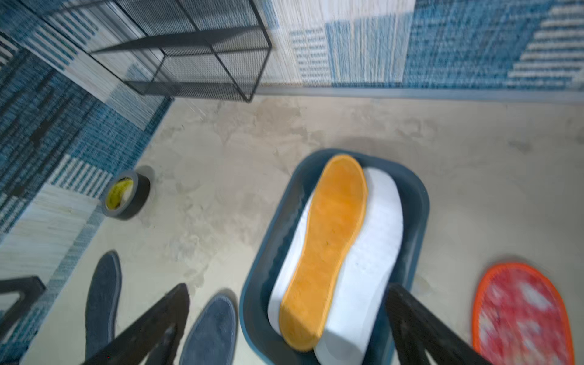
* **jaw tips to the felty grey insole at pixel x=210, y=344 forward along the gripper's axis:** 10.5 cm
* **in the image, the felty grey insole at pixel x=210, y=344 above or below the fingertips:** below
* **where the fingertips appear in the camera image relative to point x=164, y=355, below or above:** above
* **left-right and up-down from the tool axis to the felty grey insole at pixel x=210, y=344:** 11.6 cm left and 24.4 cm down
